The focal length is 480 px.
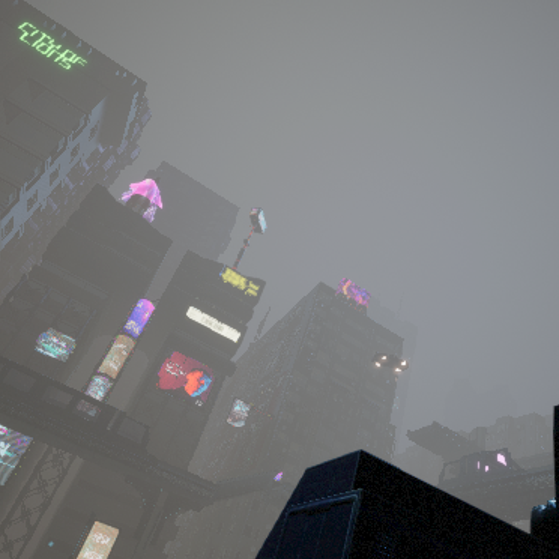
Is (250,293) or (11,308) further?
(250,293)

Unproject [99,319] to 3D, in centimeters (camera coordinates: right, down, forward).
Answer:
(-2278, 549, 6221)

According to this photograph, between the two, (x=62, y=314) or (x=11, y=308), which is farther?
(x=62, y=314)

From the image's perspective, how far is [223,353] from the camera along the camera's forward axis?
6427cm

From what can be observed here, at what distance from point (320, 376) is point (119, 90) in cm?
5615

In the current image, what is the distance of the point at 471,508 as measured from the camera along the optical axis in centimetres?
389

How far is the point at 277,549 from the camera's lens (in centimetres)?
398

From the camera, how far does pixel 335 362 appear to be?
72.2 metres

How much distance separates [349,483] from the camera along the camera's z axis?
11.7ft

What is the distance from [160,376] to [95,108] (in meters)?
46.7

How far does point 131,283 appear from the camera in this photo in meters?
62.3

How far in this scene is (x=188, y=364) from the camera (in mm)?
57981

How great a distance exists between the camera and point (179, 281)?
6525cm

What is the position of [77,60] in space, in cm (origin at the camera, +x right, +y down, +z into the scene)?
(-3143, -3335, 8232)

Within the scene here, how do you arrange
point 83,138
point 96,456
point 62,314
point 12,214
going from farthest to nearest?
point 83,138 → point 12,214 → point 62,314 → point 96,456

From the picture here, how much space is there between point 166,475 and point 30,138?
53.2m

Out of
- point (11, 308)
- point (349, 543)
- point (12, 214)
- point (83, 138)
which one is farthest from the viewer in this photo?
point (83, 138)

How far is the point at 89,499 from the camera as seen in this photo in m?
47.4

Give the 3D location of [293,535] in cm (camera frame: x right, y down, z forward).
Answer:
(12, 220, 386)

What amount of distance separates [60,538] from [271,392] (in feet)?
104

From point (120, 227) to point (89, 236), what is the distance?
13.9ft

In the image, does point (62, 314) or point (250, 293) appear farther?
point (250, 293)

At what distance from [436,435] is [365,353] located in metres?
19.2
